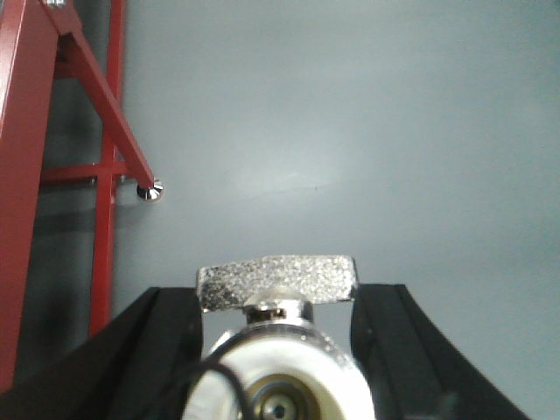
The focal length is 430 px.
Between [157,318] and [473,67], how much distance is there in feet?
5.391

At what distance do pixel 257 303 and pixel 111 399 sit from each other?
141 mm

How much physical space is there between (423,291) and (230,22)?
1.128 metres

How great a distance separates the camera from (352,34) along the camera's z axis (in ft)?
5.171

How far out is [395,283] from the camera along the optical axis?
3.981 ft

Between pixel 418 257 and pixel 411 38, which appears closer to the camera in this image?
pixel 418 257

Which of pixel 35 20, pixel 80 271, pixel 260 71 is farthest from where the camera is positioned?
pixel 260 71

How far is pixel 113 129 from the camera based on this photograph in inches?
40.65

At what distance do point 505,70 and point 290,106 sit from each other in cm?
78.2

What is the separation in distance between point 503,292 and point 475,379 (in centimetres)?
130.0

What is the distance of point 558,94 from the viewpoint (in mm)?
1494

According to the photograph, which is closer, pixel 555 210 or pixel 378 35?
pixel 555 210

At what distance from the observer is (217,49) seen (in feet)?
5.018

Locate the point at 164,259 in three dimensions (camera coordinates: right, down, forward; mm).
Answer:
(-300, 197, 1237)

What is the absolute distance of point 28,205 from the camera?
0.561 metres

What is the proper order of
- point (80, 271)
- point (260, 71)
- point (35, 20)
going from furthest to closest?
1. point (260, 71)
2. point (80, 271)
3. point (35, 20)

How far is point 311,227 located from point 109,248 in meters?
0.576

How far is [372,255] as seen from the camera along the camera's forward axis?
1252mm

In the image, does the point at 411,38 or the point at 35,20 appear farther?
the point at 411,38

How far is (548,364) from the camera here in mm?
1162

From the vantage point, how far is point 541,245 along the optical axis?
1285 millimetres

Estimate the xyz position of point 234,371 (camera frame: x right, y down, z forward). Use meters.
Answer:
(-0.012, 0.061, 0.147)

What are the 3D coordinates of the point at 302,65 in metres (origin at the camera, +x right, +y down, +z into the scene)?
(0.113, -0.439, 1.512)
